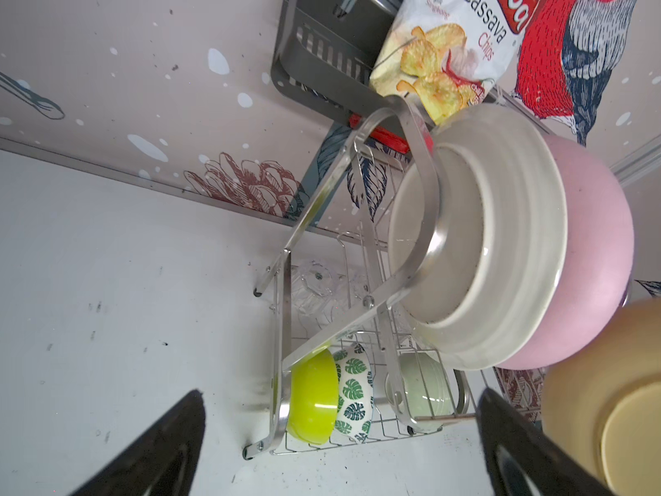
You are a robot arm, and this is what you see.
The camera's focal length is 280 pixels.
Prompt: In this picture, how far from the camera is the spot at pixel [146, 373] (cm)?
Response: It's 38.8 centimetres away.

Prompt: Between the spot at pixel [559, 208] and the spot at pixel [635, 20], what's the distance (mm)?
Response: I get 542 millimetres.

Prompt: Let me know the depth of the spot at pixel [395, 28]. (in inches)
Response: I'd estimate 12.1 inches.

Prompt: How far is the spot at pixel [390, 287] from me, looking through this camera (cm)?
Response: Its depth is about 18.8 centimetres.

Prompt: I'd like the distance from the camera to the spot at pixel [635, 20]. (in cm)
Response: The depth is 40.9 centimetres.

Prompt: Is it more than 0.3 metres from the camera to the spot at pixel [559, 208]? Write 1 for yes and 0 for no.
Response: 0

